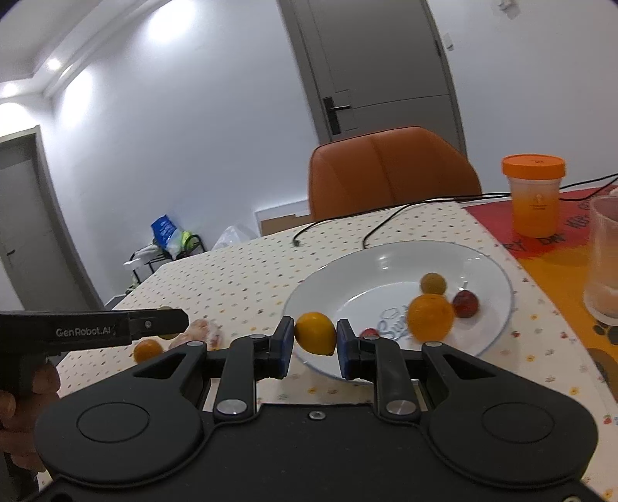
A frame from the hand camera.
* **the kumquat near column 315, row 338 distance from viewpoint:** 12.6 cm
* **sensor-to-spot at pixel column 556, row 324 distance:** 18.0 cm
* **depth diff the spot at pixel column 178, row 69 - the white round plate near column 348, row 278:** 115.3 cm
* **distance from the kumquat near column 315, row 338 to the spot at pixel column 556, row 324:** 21.3 cm
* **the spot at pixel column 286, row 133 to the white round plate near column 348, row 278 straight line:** 152.9 cm
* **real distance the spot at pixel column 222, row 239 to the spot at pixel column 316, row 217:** 127.2 cm
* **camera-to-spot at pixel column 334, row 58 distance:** 139.0 cm
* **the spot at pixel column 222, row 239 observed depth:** 175.3 cm
